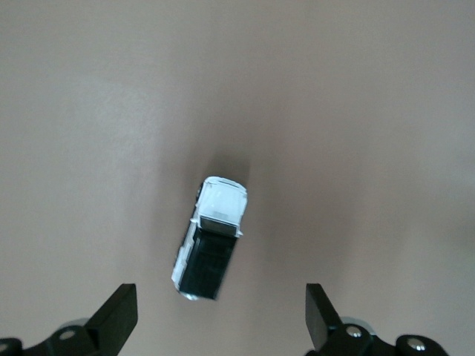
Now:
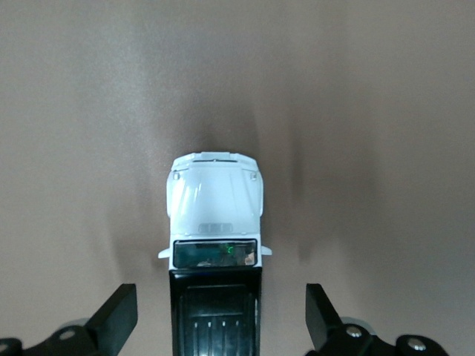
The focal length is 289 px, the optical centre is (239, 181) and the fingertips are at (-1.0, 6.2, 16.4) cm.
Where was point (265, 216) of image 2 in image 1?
[244, 217]
